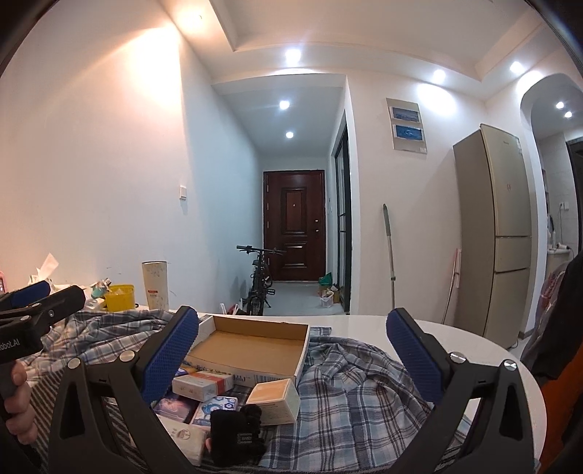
[request] How far is it from the white round table at (456, 339) over to the empty open cardboard box at (248, 348)?
[reply] 0.482 m.
[request] Roughly how far is the plaid cloth at (364, 397) from the tan box at (273, 399) in the actual scene?
[reply] 0.142 m.
[request] If I'm looking through this camera, how far away is the plaid cloth at (364, 397)?
[reply] 0.258 m.
[request] Tell me which of the empty open cardboard box at (248, 348) and the red-and-white carton at (202, 385) is more distant from the lens.
[reply] The empty open cardboard box.
